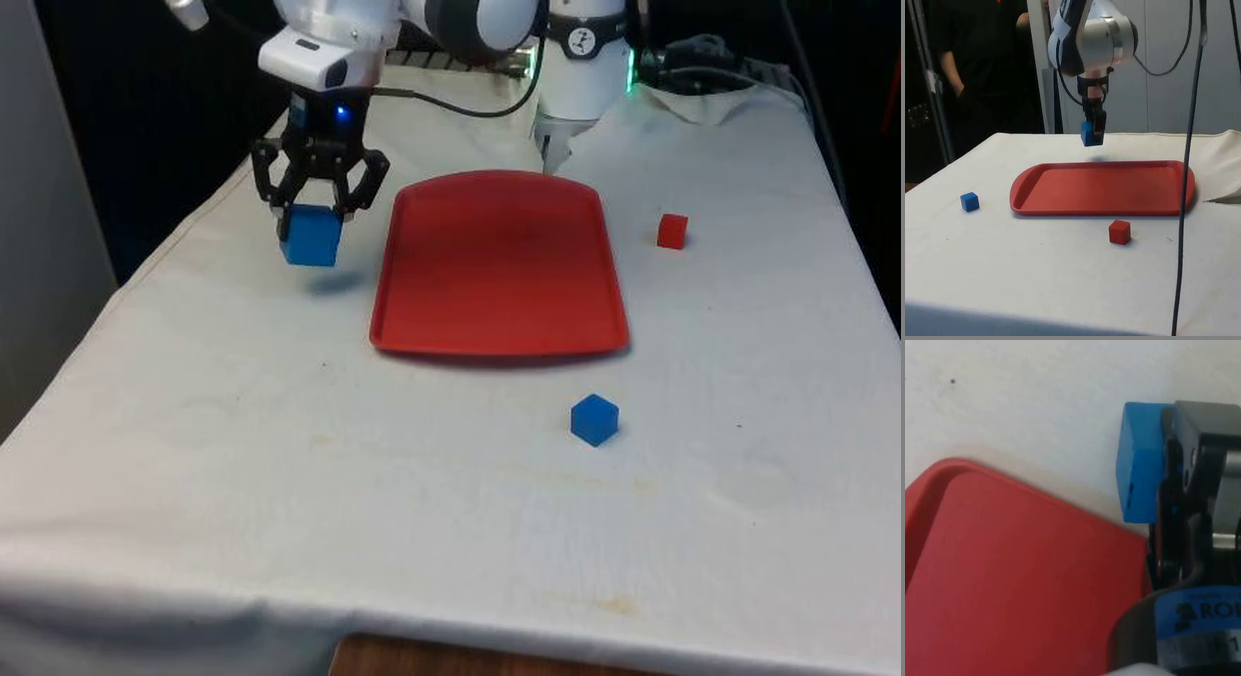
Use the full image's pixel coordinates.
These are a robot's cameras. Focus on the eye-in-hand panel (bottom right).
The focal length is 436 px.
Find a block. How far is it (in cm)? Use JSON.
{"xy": [1139, 472], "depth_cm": 23.7}
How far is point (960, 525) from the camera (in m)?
0.33
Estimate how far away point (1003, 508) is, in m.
0.33
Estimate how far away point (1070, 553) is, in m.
0.35
